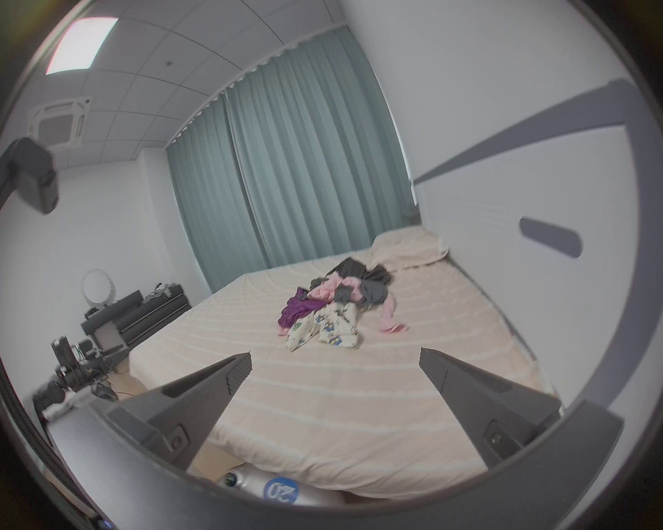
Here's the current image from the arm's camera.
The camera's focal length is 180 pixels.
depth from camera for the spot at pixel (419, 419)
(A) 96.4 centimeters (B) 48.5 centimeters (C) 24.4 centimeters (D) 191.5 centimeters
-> (C)
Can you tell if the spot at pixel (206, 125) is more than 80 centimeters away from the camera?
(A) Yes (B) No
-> (A)
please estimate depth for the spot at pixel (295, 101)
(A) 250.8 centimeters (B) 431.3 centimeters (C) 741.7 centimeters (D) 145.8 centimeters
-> (D)
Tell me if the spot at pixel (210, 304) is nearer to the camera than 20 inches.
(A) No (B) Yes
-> (A)
